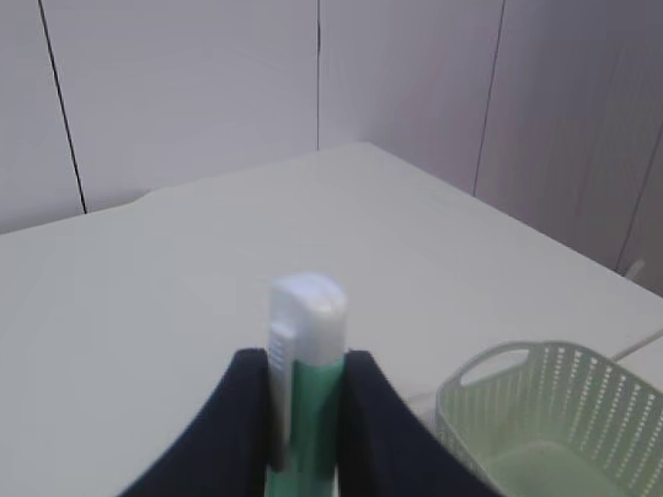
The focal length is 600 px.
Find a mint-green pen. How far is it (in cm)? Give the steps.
Location: (306, 302)
Endpoints: (274, 411), (337, 414)
Apparent size = sqrt((337 - 274)^2 + (414 - 411)^2) = 63 px
True size: about 1.1 cm
Distance = focal length * true size / apparent size = 600 * 1.1 / 63 = 10.5 cm
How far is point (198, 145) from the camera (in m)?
0.942
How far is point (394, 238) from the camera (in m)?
0.803
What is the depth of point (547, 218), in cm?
151.9
